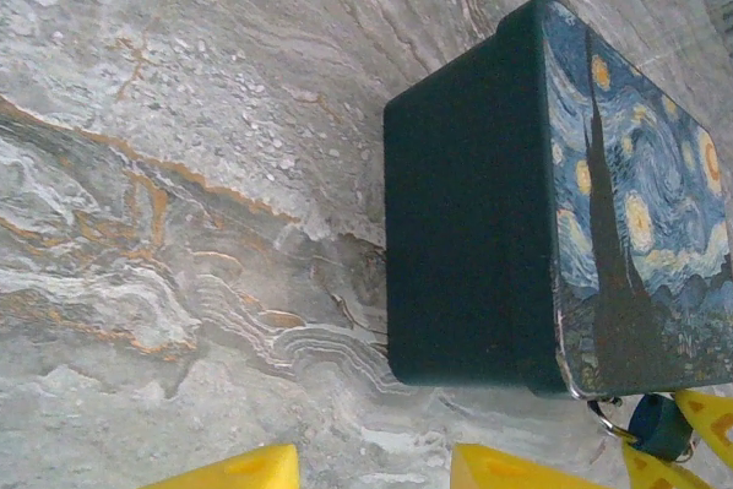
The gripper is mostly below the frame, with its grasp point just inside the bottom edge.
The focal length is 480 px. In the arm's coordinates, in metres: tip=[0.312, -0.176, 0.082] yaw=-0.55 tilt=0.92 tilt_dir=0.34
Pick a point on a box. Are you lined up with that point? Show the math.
Box: at (460, 216)
Going straight down, the gripper lands at: (230, 445)
Error right in the picture: about 0.059 m
Error up in the picture: about 0.074 m
Picture right, in the arm's axes = (cos(yaw), sin(yaw)) = (cos(-0.55), sin(-0.55)) = (0.853, -0.523)
Picture up, in the arm's axes = (-sin(yaw), cos(yaw)) = (0.523, 0.853)
Move = error right * picture right + error up * picture up = 0.059 * (0.853, -0.523) + 0.074 * (0.523, 0.853) = (0.089, 0.032) m
New position = tip + move = (0.312, -0.176) + (0.089, 0.032) = (0.401, -0.144) m
Length of the move = sqrt(0.089^2 + 0.032^2) = 0.095 m
Lined up (within 0.02 m)? 0.095 >= 0.02, so no
